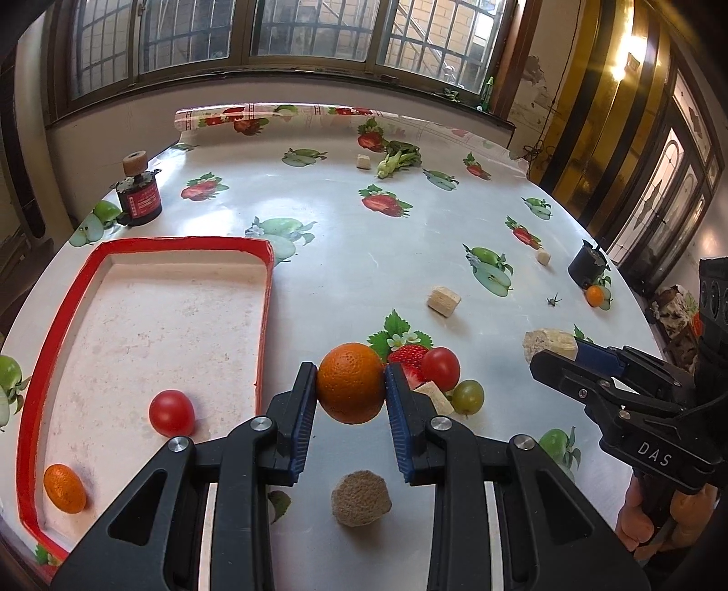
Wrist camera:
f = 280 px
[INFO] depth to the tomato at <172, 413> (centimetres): 13.6
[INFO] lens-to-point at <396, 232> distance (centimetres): 33.9
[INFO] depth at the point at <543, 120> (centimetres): 100.7
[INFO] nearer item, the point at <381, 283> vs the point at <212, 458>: point at <212, 458>
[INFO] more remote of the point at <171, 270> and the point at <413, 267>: point at <413, 267>
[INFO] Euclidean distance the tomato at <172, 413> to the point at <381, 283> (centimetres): 21.4
